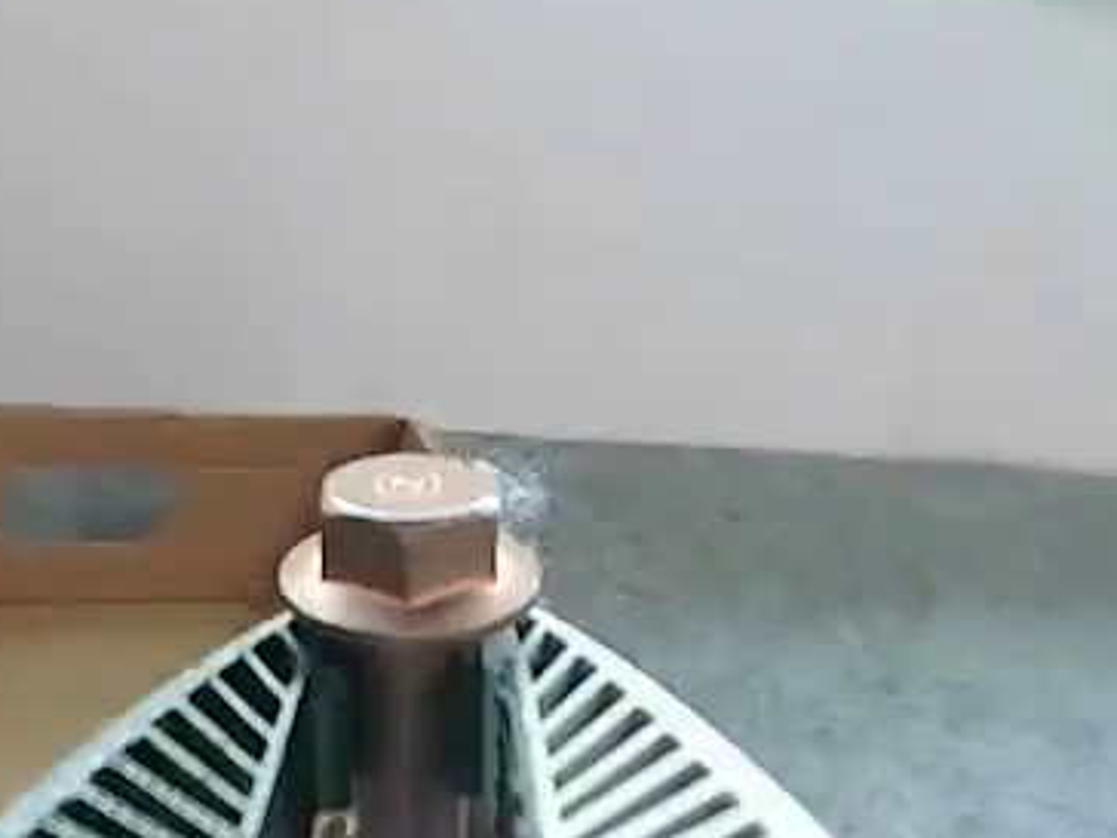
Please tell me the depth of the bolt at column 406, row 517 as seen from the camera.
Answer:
The depth is 4.4 in.
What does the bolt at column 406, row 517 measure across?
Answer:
0.6 in or so.
